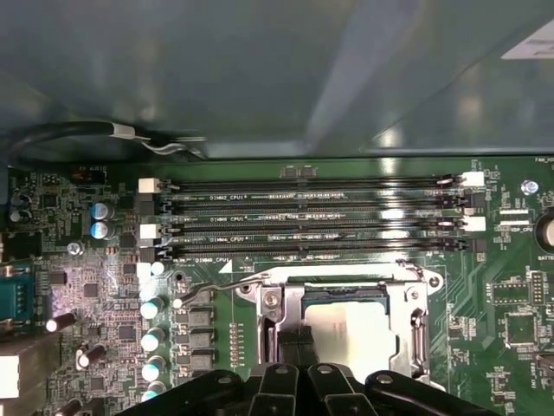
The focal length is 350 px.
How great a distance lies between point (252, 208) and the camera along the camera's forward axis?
6.62 inches

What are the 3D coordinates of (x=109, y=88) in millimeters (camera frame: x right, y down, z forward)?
(-44, -33, 91)

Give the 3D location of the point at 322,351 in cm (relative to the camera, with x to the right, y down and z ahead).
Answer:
(2.2, 6.6, 16.2)

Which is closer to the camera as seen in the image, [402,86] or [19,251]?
[402,86]

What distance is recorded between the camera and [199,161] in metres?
0.169

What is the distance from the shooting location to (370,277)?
0.167 m

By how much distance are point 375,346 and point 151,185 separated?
12.7 cm

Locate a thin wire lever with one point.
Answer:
[222, 289]

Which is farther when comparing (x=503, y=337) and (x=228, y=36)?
(x=503, y=337)

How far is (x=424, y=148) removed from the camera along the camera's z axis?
164 mm

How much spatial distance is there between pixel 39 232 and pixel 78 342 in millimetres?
57

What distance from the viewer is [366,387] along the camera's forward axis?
0.102 meters

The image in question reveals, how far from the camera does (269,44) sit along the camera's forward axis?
0.230 feet

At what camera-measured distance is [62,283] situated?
0.539 ft

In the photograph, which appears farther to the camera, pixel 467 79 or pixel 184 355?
pixel 184 355

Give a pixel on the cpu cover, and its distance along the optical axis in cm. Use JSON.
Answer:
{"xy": [410, 325], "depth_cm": 16.5}

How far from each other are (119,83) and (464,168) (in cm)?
16.1

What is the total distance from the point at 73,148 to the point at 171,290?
77 mm

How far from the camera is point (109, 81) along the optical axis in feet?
0.284
